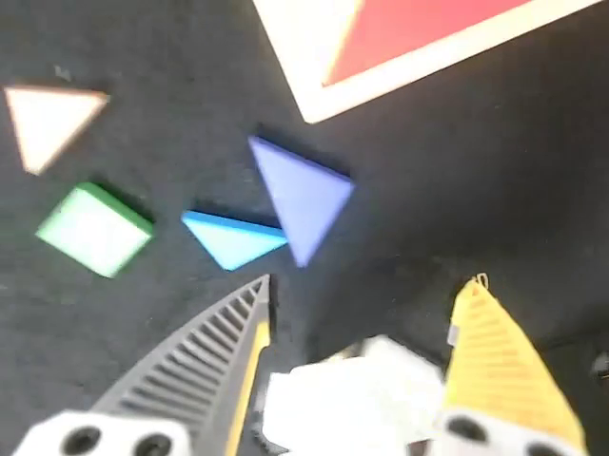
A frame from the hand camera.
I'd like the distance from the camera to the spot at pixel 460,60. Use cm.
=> Approx. 16.2 cm.
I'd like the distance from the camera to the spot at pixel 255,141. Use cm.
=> Approx. 17.7 cm.
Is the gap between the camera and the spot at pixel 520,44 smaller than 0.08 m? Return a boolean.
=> False
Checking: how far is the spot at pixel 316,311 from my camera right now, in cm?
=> Approx. 23.3 cm.
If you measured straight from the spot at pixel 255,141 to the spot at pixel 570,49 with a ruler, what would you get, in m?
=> Approx. 0.126 m.
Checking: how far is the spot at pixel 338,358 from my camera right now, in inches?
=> Approx. 9.6 in.
